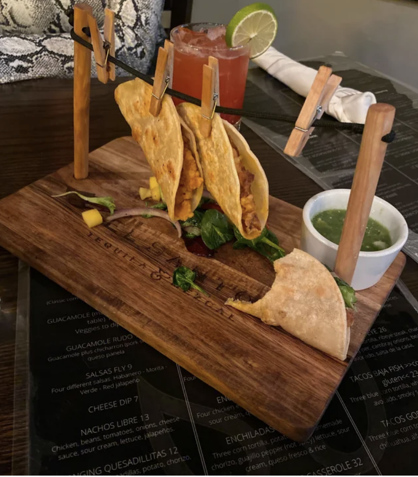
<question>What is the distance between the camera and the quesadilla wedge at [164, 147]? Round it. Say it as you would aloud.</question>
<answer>fifty-seven centimetres</answer>
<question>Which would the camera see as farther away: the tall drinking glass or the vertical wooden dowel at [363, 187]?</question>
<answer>the tall drinking glass</answer>
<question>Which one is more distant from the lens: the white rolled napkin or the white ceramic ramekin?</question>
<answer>the white rolled napkin</answer>
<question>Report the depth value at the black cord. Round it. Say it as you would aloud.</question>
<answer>fifty-two centimetres</answer>
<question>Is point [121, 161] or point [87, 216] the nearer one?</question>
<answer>point [87, 216]</answer>
